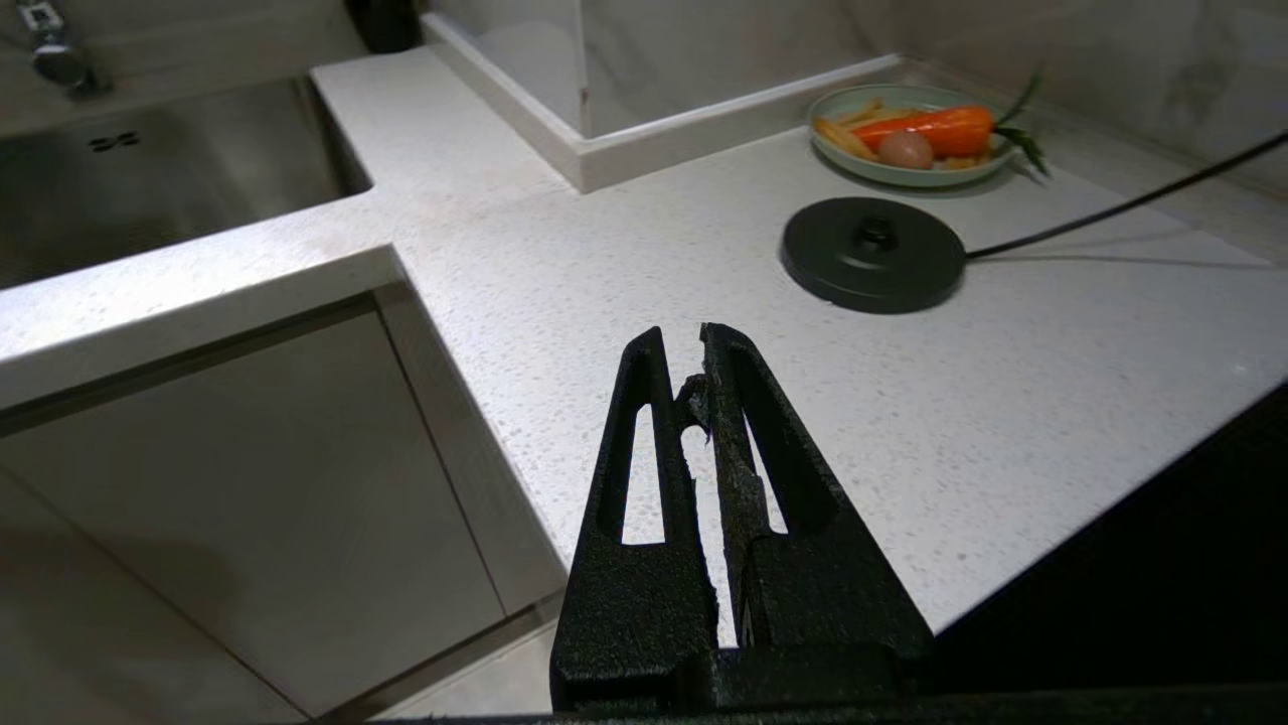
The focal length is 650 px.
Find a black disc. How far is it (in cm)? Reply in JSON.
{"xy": [873, 255], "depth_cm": 50.7}
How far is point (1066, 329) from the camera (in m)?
0.469
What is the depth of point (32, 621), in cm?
63.3
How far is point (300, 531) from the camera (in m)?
0.741
